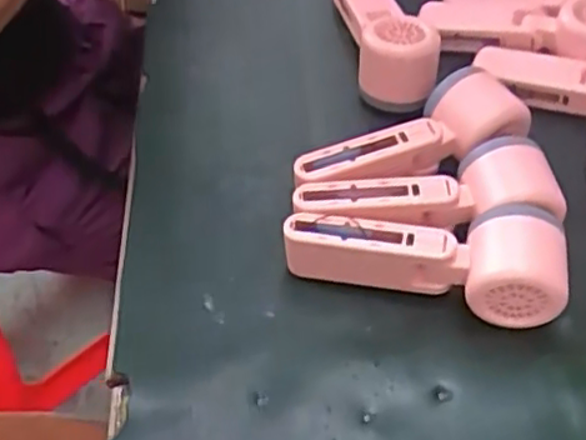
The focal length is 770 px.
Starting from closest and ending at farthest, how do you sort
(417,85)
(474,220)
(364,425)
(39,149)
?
(364,425)
(474,220)
(417,85)
(39,149)

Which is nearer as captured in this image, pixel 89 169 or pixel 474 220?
pixel 474 220

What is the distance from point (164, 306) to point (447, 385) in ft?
0.589

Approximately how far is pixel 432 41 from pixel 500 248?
0.592ft

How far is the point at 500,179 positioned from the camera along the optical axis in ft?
1.558

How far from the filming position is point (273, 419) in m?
0.429

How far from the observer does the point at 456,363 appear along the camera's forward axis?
0.451 m

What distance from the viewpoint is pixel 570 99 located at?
56.2 centimetres

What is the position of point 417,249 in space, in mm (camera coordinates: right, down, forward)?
(74, 17, 455)

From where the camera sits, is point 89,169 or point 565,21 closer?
point 565,21

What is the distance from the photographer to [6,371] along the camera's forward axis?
3.474 feet

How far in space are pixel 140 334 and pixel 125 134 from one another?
36.8 centimetres

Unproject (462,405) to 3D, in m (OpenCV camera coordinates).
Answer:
(0.097, 0.105, 0.435)

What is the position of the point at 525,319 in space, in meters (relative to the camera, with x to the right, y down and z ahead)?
(0.138, 0.059, 0.452)

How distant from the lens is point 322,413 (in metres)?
0.429

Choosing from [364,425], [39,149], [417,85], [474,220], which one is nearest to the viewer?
[364,425]

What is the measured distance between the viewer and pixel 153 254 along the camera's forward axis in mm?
496

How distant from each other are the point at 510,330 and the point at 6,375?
80.7 centimetres

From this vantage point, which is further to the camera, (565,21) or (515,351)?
(565,21)

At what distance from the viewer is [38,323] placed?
53.17 inches

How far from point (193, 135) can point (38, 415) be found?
1.942ft

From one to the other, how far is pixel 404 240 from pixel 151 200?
16.5cm

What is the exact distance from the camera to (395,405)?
43.2cm
